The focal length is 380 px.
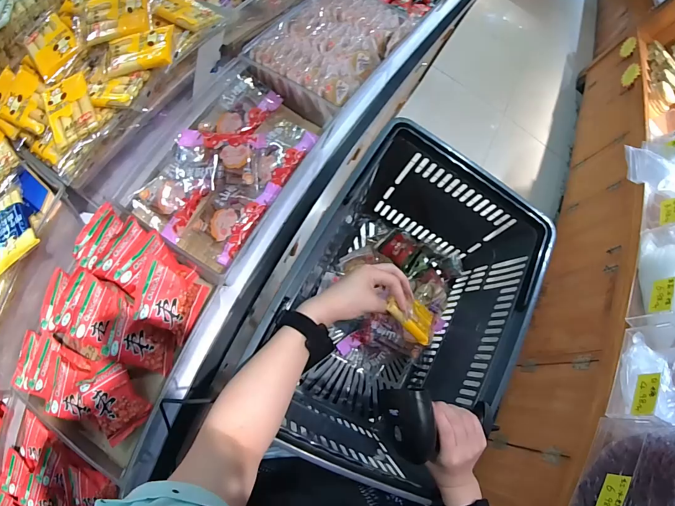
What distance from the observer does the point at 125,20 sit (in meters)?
0.34

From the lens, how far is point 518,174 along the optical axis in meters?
1.79

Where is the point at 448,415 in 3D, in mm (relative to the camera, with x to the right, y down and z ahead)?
(115, 179, 378)

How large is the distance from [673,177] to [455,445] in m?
1.04

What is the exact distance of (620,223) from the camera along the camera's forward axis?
105.7cm

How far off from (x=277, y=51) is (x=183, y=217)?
0.30 m

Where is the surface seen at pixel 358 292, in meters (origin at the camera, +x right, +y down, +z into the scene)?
(0.024, 0.045, 0.443)

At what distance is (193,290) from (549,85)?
8.468ft

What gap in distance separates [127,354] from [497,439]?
127.2 centimetres

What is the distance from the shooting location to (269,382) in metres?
0.38

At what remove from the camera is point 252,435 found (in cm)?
33.8

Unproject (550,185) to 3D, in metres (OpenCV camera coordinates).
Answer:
(1.108, -0.368, 1.765)

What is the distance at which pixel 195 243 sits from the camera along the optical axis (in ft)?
1.69

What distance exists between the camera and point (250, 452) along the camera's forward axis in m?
0.33

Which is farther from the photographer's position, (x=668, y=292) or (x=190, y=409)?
(x=668, y=292)

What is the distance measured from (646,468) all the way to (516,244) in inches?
21.92

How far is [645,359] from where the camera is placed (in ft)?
2.27

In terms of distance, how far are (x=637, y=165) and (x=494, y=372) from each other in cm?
90.6

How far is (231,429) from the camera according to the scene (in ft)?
1.10
